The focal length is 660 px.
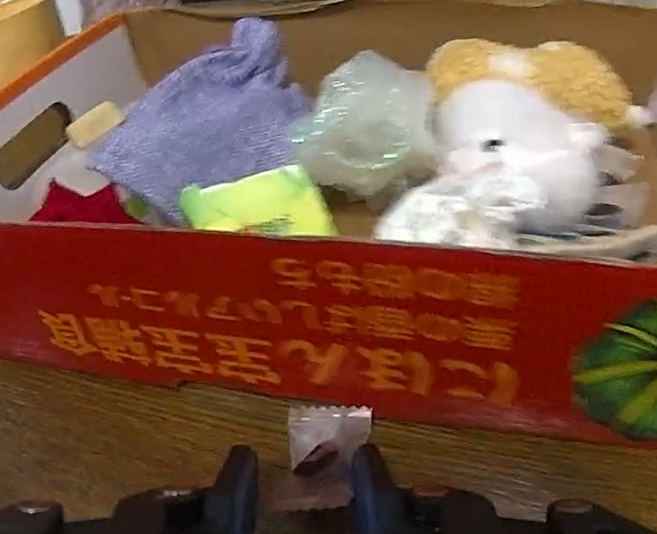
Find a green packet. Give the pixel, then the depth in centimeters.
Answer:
[259, 200], 23.6 centimeters

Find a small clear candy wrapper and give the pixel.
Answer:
(325, 447)

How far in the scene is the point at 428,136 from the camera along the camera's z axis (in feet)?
0.829

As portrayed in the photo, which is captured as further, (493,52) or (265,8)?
(265,8)

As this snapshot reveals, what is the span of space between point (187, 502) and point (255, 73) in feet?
0.856

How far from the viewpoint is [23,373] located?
0.766 feet

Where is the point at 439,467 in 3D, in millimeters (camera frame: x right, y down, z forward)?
(33, 58, 185)

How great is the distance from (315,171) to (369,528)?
18.4 centimetres

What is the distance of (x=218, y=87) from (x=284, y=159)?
0.054 m

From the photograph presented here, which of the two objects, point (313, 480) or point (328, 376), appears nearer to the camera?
point (313, 480)

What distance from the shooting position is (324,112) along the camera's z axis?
0.258m

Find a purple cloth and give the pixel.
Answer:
(206, 130)

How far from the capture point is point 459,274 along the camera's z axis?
0.154m

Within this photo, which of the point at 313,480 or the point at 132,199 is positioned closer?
the point at 313,480

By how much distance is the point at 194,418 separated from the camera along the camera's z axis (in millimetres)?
209

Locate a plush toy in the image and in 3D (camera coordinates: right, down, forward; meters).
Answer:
(515, 139), at (0.069, -0.048, 0.233)

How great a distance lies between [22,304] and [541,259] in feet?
0.546

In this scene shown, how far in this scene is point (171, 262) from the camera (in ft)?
0.570

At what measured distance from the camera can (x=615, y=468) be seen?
17.5cm

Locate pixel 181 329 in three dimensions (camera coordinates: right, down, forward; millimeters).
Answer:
(-44, 19, 194)

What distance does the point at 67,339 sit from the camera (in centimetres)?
21.5

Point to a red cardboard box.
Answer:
(215, 324)
